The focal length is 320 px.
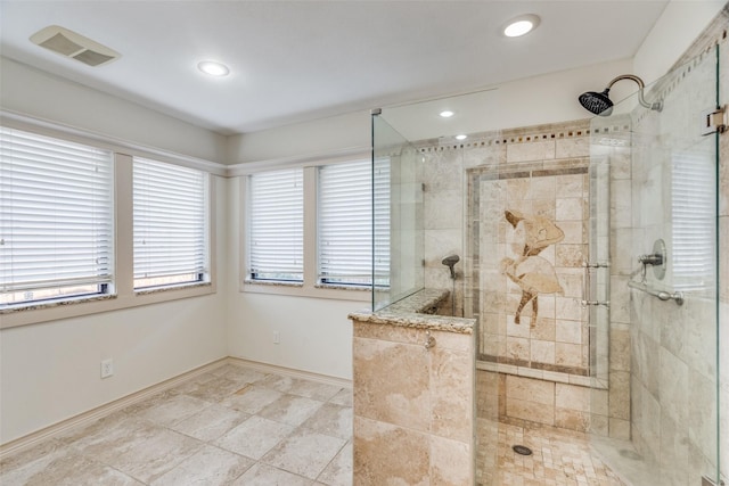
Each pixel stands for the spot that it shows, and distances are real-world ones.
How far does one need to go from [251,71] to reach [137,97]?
1104 millimetres

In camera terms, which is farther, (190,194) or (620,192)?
(190,194)

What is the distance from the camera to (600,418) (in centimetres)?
204

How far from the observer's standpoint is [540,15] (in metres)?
1.62

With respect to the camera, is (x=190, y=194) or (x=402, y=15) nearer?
(x=402, y=15)

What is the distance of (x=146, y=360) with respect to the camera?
2717 millimetres

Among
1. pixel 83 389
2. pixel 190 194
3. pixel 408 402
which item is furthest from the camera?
pixel 190 194

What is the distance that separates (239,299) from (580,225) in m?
3.18

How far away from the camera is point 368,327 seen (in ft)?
5.11

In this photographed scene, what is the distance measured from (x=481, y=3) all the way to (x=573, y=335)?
6.77ft

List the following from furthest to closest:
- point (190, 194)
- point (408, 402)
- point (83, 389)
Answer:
1. point (190, 194)
2. point (83, 389)
3. point (408, 402)

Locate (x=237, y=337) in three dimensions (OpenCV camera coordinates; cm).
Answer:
(-138, 103, 346)

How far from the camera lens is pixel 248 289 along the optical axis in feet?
11.2

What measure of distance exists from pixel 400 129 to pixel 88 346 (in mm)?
2731

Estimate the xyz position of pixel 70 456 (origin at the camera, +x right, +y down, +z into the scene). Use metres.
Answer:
(-1.79, 1.30, 1.94)

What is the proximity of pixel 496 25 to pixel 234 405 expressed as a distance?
10.3 ft

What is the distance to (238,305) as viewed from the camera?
346 cm

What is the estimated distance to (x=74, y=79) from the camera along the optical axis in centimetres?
223

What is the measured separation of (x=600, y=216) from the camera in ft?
6.75

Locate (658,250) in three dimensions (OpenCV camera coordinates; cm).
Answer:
(149, 4, 162)

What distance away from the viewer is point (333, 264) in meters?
3.01

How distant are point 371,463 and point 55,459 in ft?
6.40
